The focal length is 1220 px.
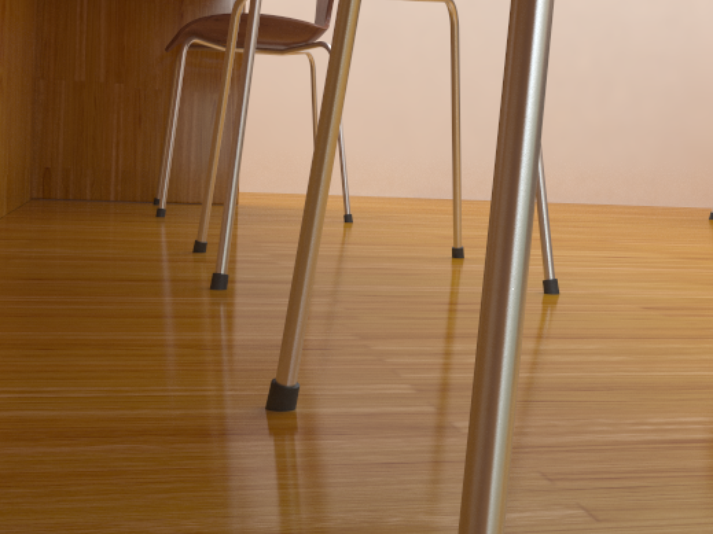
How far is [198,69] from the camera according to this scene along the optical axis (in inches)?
111

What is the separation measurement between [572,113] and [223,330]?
294 cm

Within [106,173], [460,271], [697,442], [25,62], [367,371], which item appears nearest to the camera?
[697,442]

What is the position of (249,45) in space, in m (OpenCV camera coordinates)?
(-0.11, -0.23, 1.28)

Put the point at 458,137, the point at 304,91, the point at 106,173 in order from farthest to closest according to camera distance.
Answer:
the point at 304,91 → the point at 106,173 → the point at 458,137

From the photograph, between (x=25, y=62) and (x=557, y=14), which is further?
(x=557, y=14)

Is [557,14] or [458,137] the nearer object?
[458,137]

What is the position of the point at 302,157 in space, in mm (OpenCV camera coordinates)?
(-157, -328, 3650)

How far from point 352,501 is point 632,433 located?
0.21 meters

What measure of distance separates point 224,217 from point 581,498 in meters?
0.78

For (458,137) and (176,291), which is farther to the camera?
(458,137)

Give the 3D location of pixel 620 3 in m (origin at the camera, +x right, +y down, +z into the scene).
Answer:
(0.83, -0.84, 3.77)

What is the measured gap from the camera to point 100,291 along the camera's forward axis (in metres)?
1.22

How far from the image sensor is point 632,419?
708 mm

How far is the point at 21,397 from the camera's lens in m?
0.73

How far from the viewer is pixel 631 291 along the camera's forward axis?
54.2 inches

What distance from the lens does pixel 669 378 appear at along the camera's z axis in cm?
84

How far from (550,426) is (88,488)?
0.26 meters

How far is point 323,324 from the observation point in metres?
1.05

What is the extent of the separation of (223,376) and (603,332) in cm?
39

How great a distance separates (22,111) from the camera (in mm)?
2492

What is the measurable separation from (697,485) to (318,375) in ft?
1.03

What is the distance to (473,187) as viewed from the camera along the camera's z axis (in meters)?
3.75
